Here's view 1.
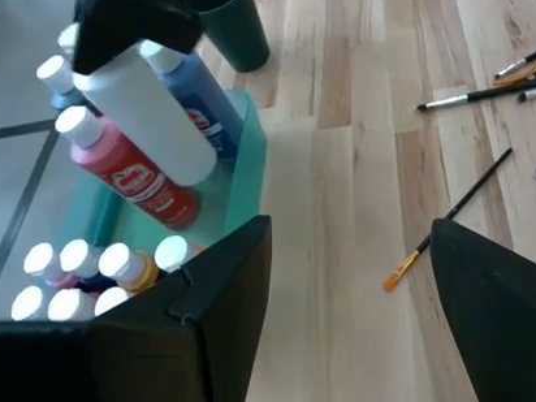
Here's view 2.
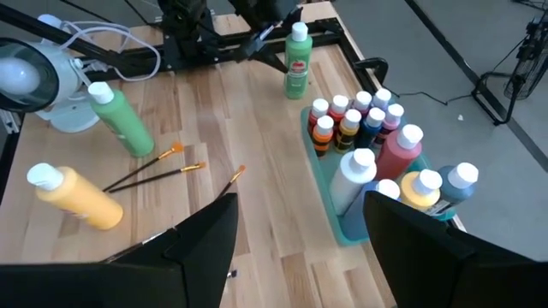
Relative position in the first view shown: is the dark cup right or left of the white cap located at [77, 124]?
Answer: right
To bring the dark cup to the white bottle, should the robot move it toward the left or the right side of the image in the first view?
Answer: left
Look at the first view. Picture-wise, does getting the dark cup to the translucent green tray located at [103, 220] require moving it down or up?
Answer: down
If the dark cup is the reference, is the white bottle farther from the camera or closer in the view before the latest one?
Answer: closer
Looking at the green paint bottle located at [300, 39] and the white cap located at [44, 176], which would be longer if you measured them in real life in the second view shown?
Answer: the green paint bottle
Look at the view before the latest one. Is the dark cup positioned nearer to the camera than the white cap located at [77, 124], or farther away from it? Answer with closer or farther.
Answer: farther
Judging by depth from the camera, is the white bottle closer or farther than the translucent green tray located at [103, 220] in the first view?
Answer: closer
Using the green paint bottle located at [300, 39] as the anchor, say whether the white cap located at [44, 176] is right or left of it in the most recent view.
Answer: left
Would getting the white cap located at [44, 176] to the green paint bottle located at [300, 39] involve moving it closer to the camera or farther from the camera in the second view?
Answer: farther
